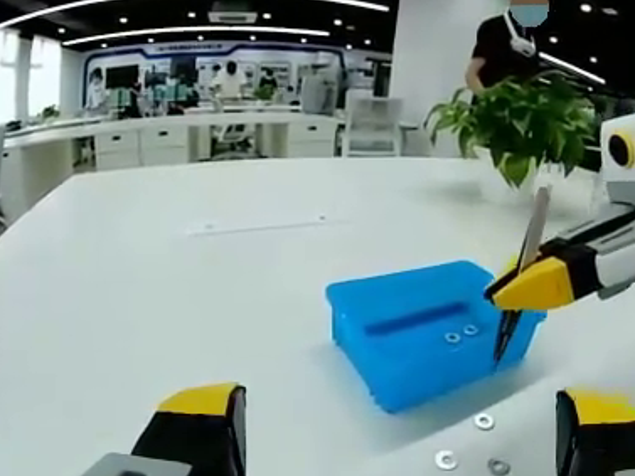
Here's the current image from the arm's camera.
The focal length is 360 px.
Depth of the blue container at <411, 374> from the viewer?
About 22.5 cm from the camera.

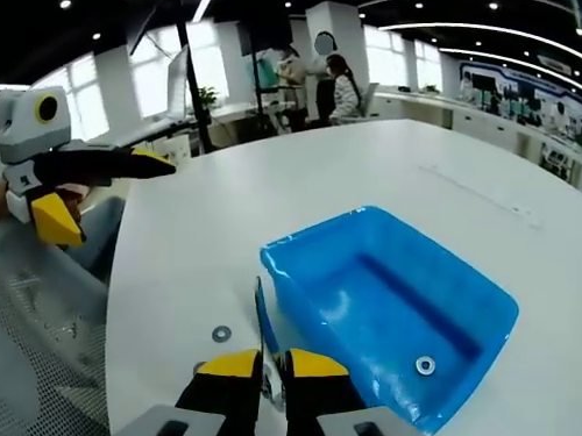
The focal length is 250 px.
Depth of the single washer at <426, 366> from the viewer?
About 13.1 cm from the camera.

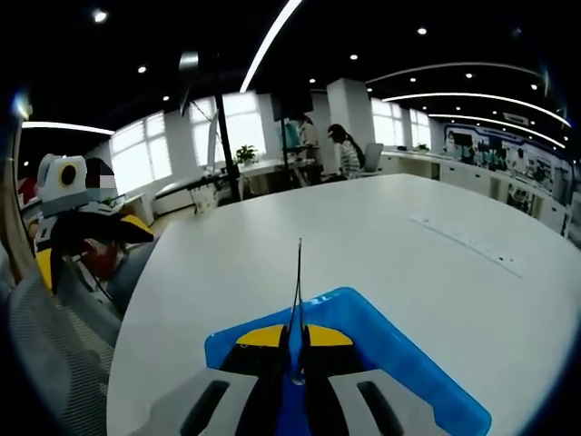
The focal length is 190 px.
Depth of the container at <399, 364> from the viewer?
About 9.1 cm from the camera.

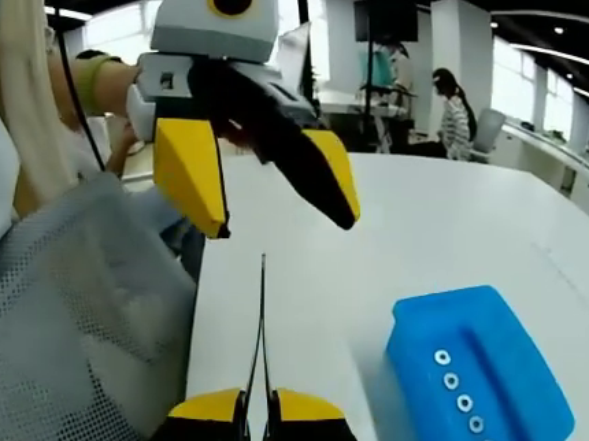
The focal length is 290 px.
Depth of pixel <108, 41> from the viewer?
About 311.5 cm from the camera.

